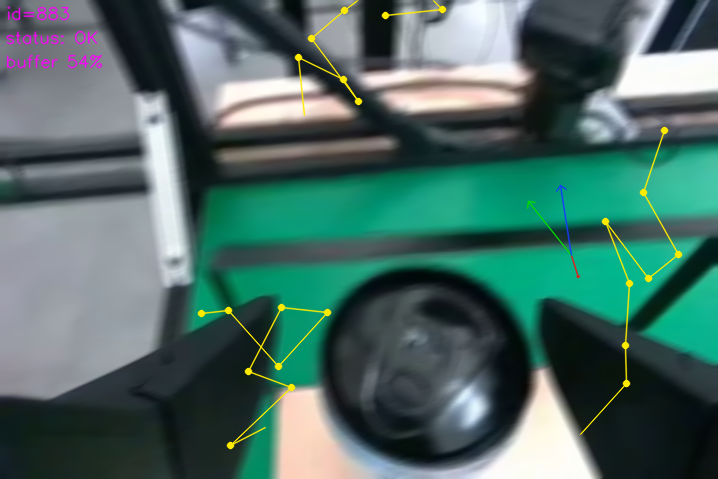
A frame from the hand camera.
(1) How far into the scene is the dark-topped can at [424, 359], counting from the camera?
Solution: ~112 mm
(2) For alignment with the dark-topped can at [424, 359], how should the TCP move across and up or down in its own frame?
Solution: Right: 5 mm, down: 12 mm
